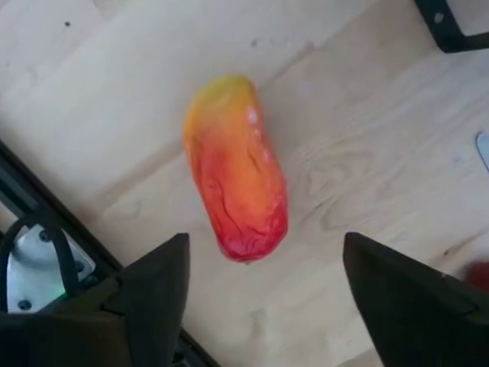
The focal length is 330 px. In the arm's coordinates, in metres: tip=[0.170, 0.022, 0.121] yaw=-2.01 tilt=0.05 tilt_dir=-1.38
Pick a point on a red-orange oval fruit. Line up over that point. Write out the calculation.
Red-orange oval fruit: pixel (233, 162)
Going straight down, the gripper lands at: (247, 173)
Error right in the picture ≈ -0.007 m
Error up in the picture ≈ 0.006 m
Picture right, in the arm's axes = (cos(yaw), sin(yaw)) = (cos(-2.01), sin(-2.01)) = (-0.425, -0.905)
Picture up, in the arm's axes = (-sin(yaw), cos(yaw)) = (0.905, -0.425)
Move = error right × picture right + error up × picture up = -0.007 × (-0.425, -0.905) + 0.006 × (0.905, -0.425) = (0.008, 0.004) m
New position = tip + move = (0.170, 0.022) + (0.008, 0.004) = (0.178, 0.026) m
Length of the move = √(0.008² + 0.004²) = 0.009 m
Already lined up (within 0.02 m)? 0.009 < 0.02, so yes
